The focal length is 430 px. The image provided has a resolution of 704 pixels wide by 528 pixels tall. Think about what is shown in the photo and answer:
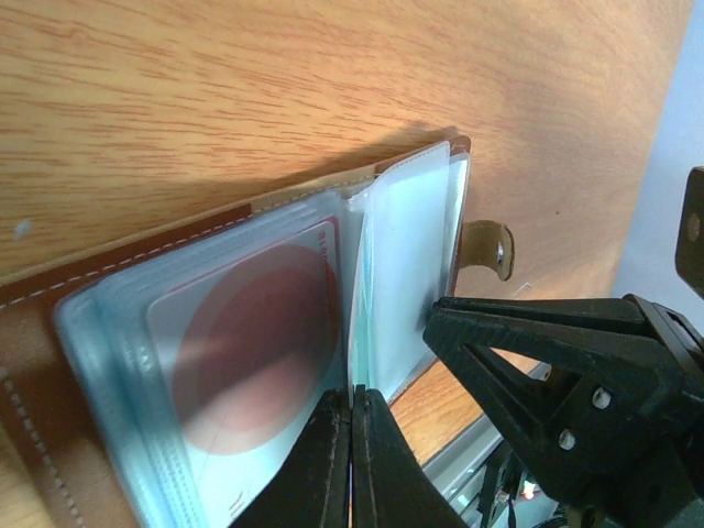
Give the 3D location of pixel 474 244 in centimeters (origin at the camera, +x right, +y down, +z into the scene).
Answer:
(5.5, -0.7, 18.7)

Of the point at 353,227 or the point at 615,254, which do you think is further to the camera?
the point at 615,254

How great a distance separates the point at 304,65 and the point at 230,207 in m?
0.040

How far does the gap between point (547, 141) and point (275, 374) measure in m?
0.213

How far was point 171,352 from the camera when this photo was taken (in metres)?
0.086

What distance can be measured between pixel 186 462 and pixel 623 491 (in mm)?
139

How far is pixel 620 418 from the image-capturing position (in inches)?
5.35

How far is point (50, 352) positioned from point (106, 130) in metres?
0.040

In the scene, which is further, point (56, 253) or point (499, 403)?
point (499, 403)

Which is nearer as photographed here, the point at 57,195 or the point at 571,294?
the point at 57,195

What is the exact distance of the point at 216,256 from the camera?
9.0 centimetres

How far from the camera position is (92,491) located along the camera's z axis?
85 millimetres

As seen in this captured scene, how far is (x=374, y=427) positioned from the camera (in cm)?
7.4

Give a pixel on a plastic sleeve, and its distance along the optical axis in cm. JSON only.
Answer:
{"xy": [402, 265], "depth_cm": 14.6}

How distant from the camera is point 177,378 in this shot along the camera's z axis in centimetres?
8.9

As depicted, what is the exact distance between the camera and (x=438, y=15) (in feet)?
0.463

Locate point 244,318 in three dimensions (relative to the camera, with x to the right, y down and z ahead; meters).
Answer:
(-0.024, 0.013, 0.098)

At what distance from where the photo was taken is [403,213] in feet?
0.454
